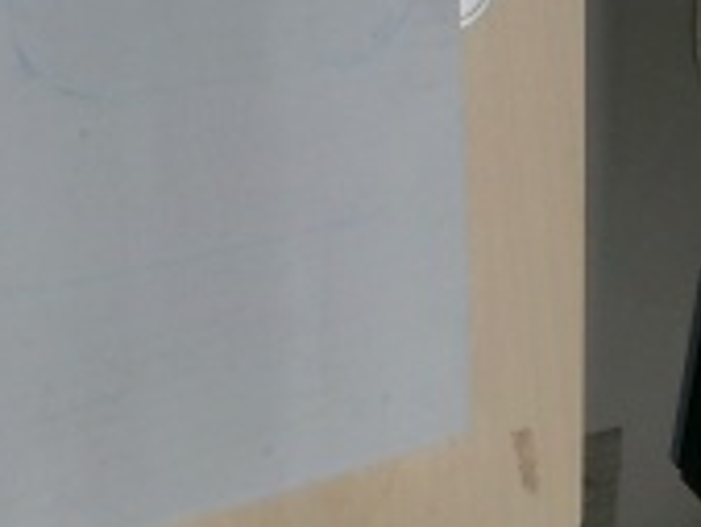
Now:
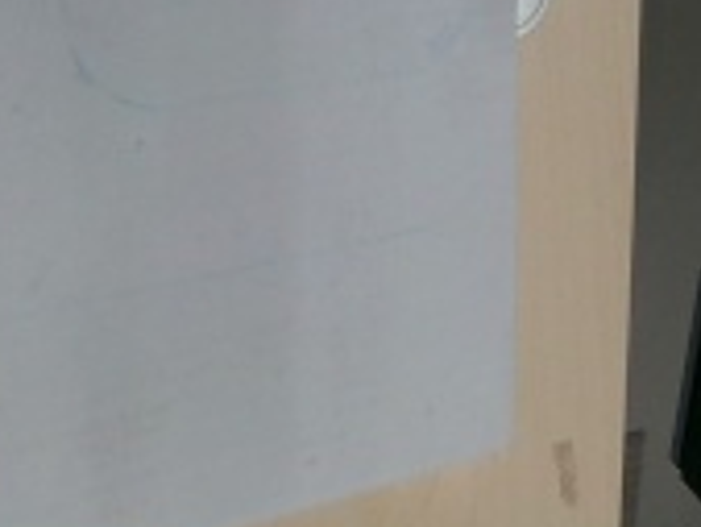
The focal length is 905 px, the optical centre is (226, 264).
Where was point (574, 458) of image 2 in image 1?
[533, 445]
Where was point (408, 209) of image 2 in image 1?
[357, 197]
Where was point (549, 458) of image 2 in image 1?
[508, 446]
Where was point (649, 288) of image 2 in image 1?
[622, 285]
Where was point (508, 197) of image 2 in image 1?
[457, 184]
